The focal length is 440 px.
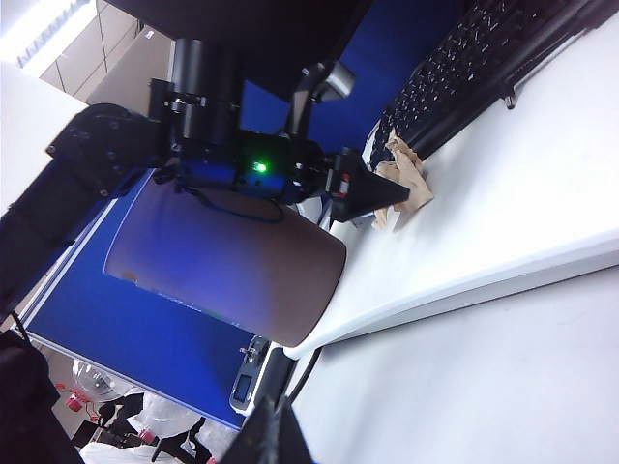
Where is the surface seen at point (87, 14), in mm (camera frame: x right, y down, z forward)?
(-1777, -1692, 3442)

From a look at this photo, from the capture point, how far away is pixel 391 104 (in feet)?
2.033

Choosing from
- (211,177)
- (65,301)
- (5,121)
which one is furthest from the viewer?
(5,121)

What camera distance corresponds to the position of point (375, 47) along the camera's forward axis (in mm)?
699

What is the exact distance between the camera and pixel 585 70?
28.8 centimetres

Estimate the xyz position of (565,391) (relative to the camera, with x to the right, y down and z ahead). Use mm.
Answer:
(140, 91, 248)

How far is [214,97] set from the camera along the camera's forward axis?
1.144ft

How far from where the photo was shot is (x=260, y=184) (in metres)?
0.380

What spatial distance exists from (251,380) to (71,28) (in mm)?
3587

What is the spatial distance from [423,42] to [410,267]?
422 mm

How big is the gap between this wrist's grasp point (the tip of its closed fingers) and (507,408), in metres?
0.238

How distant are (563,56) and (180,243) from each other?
1.311 feet

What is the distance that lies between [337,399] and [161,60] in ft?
7.063

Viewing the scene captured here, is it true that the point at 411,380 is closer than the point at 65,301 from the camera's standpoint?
Yes

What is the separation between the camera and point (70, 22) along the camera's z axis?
3.280m

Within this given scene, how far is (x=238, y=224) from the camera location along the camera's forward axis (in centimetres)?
51.2

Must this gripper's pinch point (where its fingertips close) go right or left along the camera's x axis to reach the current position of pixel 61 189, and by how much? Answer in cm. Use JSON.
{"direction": "left", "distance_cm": 19.3}

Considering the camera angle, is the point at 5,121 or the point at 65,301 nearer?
the point at 65,301

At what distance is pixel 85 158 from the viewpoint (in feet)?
1.132

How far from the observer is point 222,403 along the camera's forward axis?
85.0 cm

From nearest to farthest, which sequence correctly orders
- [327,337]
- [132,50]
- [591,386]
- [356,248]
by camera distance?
[591,386] → [327,337] → [356,248] → [132,50]

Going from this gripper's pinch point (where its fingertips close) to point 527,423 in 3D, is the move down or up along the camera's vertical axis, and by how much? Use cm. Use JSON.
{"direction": "down", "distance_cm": 7.7}

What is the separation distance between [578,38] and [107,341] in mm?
834

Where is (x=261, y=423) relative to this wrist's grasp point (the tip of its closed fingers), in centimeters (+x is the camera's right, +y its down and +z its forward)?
(-0.1, -0.1, -1.3)

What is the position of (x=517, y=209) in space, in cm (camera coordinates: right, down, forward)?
(13.0, -1.4, 28.2)

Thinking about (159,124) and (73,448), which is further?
(73,448)

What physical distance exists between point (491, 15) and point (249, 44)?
12.45 inches
